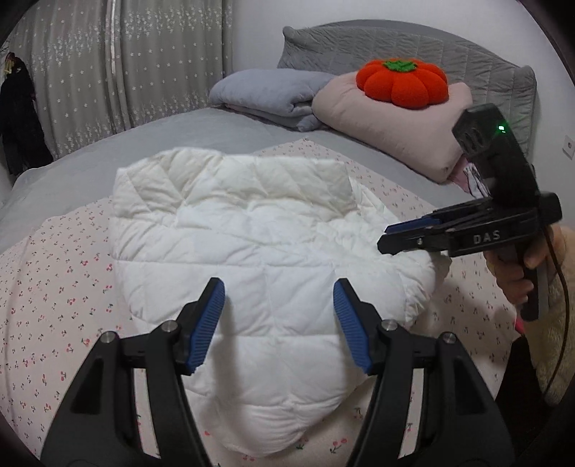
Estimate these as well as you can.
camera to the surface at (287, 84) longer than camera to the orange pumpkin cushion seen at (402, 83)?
yep

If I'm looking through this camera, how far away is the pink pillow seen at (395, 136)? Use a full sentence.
In camera coordinates, the pink pillow seen at (395, 136) has a depth of 57.1 centimetres.

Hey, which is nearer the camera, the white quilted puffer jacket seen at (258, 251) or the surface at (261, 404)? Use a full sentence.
Between the white quilted puffer jacket seen at (258, 251) and the surface at (261, 404), the lens is nearest to the surface at (261, 404).

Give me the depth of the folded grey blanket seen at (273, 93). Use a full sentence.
The estimated depth of the folded grey blanket seen at (273, 93) from the camera is 78.7 centimetres.

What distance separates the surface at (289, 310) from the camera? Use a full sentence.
The surface at (289, 310) has a depth from the camera of 12.0 centimetres.

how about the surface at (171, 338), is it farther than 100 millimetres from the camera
nope

